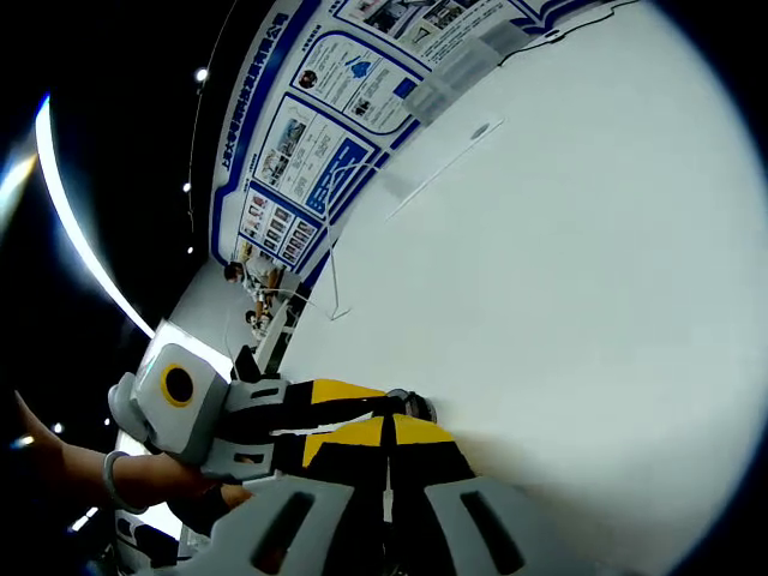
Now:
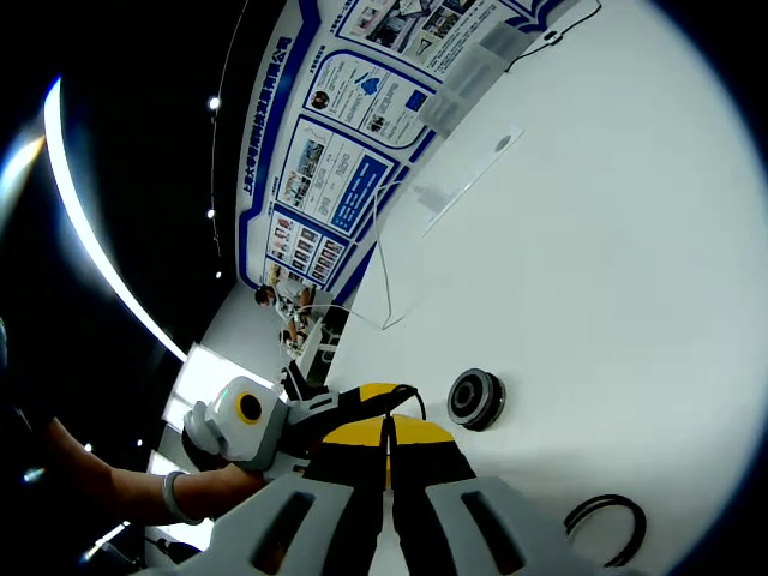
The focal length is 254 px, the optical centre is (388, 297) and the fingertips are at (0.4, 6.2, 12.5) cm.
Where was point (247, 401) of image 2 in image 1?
[175, 378]
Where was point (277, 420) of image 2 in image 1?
[213, 405]
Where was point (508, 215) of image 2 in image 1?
[471, 206]
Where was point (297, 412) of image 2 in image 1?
[236, 398]
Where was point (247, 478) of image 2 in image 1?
[181, 468]
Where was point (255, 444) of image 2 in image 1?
[185, 431]
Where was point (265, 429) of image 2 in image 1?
[198, 413]
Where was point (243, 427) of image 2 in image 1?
[170, 410]
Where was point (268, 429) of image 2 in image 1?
[201, 413]
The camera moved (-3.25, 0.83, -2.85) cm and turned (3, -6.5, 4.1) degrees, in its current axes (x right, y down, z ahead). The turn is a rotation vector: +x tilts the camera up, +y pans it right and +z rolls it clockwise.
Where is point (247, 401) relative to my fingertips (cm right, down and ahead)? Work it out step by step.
Same point in image 1: (175, 378)
Lens distortion: too large to triangulate
Estimated depth: about 17.1 cm
Right of the camera: about -11.4 cm
Down from the camera: about 8.5 cm
Offset = (right, down, depth) - fingertips = (-11.4, 8.5, 17.1) - (0.4, 6.2, 12.5) = (-11.8, 2.3, 4.6) cm
If I closed now, would that point be between the fingertips? no
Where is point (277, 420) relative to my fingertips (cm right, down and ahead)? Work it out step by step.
Same point in image 1: (213, 405)
Lens distortion: too large to triangulate
Estimated depth: about 19.1 cm
Right of the camera: about -9.8 cm
Down from the camera: about 11.0 cm
Offset = (right, down, depth) - fingertips = (-9.8, 11.0, 19.1) - (0.4, 6.2, 12.5) = (-10.2, 4.8, 6.6) cm
If I closed now, would that point be between the fingertips? no
